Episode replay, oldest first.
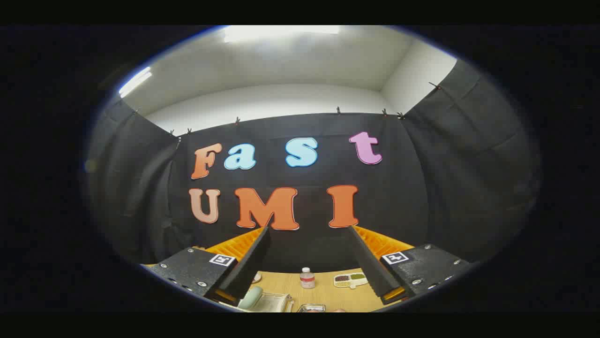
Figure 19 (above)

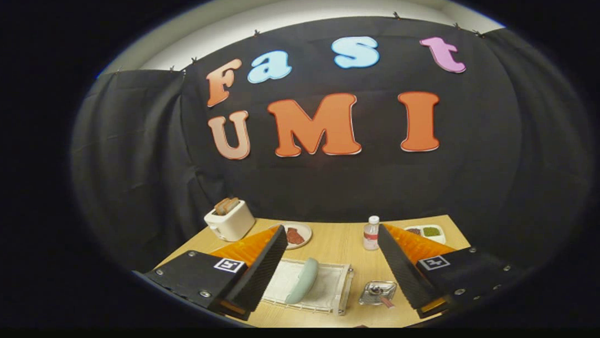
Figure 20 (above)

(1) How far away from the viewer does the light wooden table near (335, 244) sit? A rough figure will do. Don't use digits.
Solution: Sixty-three centimetres.
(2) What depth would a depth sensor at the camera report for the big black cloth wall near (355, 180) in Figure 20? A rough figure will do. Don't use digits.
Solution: Seventy centimetres.
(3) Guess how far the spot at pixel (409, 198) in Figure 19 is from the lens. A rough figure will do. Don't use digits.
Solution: Seventy-five centimetres.
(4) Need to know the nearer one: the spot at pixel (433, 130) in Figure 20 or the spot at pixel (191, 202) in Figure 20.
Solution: The spot at pixel (433, 130) in Figure 20.
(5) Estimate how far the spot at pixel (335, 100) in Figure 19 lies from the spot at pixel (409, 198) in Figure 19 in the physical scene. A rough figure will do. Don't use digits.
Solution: One hundred thirty-two centimetres.
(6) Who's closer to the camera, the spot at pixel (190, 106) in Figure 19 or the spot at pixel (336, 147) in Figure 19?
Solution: The spot at pixel (336, 147) in Figure 19.
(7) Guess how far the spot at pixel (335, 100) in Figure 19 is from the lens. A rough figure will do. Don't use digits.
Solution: One hundred forty-four centimetres.
